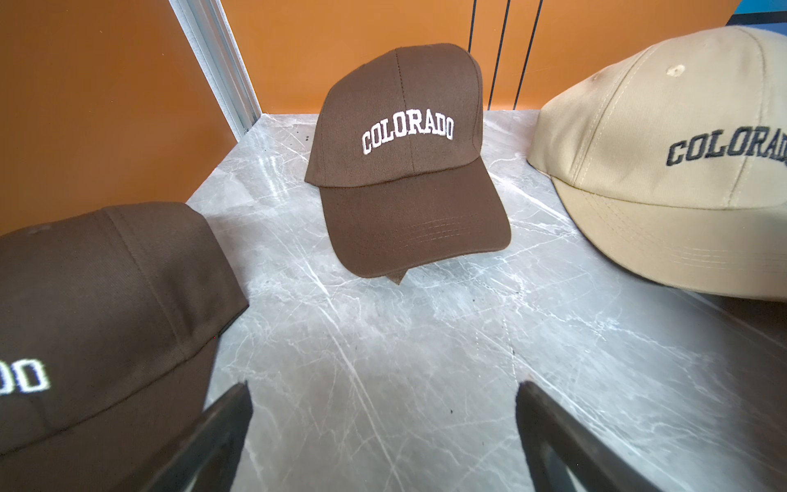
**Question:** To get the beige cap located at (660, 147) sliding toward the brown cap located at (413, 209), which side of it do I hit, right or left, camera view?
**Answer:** right

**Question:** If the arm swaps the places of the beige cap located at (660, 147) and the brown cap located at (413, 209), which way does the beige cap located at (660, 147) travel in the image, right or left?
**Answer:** left

